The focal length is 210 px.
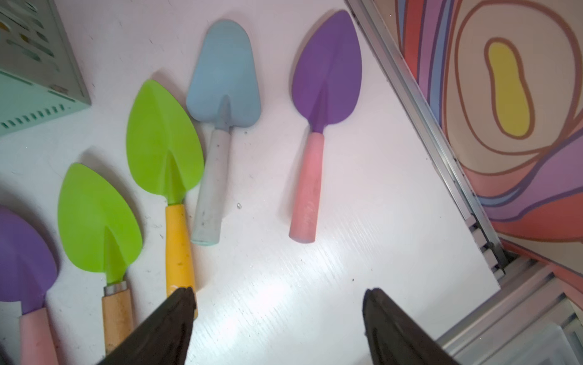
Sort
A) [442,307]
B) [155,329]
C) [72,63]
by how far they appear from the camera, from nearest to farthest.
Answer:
[155,329] → [72,63] → [442,307]

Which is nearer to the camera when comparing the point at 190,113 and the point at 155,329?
the point at 155,329

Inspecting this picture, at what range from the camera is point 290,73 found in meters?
0.23

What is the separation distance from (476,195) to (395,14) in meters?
0.23

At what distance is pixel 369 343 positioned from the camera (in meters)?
0.09

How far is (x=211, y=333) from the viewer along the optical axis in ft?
0.75

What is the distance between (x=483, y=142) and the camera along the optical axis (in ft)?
0.79

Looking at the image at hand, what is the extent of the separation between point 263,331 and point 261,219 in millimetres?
118

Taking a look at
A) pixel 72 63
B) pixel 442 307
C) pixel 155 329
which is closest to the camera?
pixel 155 329

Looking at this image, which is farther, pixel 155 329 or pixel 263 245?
pixel 263 245

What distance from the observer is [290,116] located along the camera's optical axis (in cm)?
23.3

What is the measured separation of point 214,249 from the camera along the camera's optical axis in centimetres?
22.6

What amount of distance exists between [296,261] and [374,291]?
0.16 m

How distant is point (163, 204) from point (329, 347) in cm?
23.9

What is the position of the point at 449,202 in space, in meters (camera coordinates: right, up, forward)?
(0.190, -0.022, 0.261)

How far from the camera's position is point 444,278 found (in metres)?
0.26

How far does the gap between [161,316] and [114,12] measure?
0.907ft

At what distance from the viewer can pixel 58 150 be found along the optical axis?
0.20 meters

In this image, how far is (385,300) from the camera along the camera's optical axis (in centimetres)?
8.4

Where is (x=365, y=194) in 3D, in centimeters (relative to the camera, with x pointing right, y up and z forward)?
(8.5, -1.2, 24.7)

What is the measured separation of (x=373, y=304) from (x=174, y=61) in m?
0.26

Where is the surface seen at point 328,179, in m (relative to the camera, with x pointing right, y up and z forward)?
(0.041, 0.004, 0.240)

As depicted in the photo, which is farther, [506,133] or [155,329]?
[506,133]
